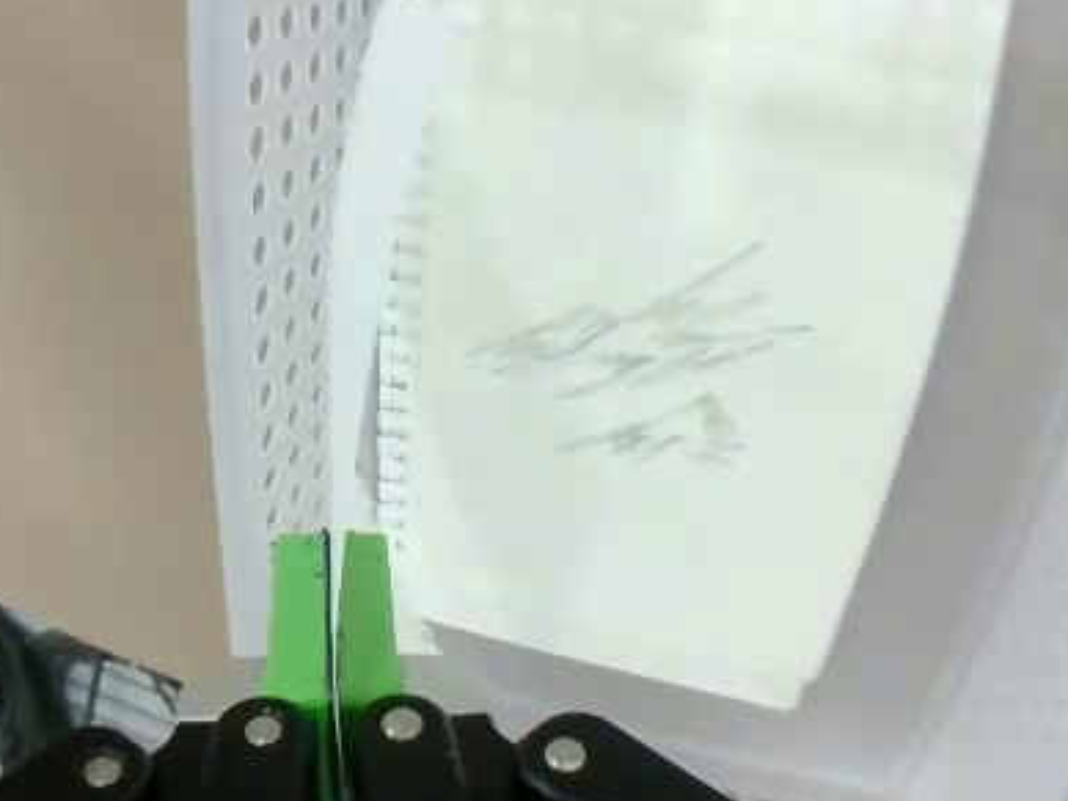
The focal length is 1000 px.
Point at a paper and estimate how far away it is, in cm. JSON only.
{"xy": [706, 147], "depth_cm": 22.8}
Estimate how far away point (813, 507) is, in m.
0.258
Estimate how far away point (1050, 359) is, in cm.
21.8
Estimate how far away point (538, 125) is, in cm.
24.0
